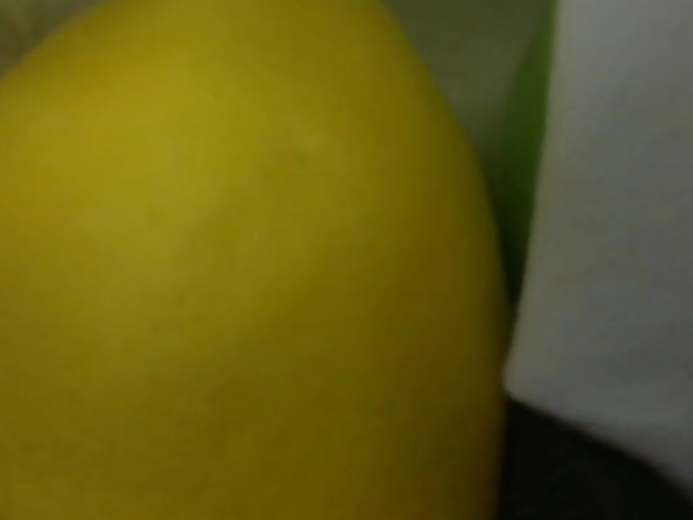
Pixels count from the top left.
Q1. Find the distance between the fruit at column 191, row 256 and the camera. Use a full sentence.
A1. Judging by eye, the fruit at column 191, row 256 is 9.6 cm from the camera.

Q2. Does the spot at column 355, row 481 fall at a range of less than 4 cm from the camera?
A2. no

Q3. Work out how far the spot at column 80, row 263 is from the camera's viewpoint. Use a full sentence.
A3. The camera sees the spot at column 80, row 263 at a depth of 9.6 cm.

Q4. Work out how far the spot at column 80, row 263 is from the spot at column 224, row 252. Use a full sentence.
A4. Measured point to point, the spot at column 80, row 263 and the spot at column 224, row 252 are 1.2 cm apart.

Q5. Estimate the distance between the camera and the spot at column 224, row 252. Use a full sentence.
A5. Measured from the camera, the spot at column 224, row 252 is 9.6 cm away.

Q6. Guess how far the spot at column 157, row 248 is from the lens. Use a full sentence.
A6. The distance between the lens and the spot at column 157, row 248 is 9.5 cm.

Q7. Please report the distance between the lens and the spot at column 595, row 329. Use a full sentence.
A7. Seen from the camera, the spot at column 595, row 329 lies at a depth of 10.9 cm.

